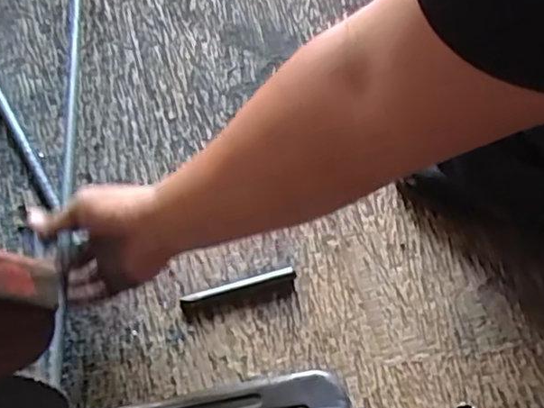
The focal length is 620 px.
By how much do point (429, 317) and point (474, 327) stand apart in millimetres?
44

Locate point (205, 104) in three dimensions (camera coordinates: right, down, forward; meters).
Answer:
(-0.075, -0.114, 0.700)

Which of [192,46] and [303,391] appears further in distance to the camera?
[192,46]

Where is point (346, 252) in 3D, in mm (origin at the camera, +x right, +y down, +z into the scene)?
(76, 48, 629)

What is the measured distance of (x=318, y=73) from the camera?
0.349 metres

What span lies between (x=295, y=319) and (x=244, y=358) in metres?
0.061

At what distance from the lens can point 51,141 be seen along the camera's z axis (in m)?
0.670

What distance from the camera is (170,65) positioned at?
72.1cm

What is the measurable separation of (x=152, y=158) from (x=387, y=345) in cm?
30.8

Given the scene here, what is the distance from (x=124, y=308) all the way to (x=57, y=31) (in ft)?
1.186

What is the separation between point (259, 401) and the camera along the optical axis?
49.2cm

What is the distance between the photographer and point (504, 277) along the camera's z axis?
0.623m

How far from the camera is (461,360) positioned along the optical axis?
0.582 metres

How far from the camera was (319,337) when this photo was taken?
1.926 feet

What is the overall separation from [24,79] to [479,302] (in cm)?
54.3

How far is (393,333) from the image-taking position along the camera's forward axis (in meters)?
0.591

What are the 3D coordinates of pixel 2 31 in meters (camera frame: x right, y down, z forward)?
(-0.315, -0.204, 0.729)

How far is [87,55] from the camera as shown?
0.722 m

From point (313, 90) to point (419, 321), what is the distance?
32.8cm
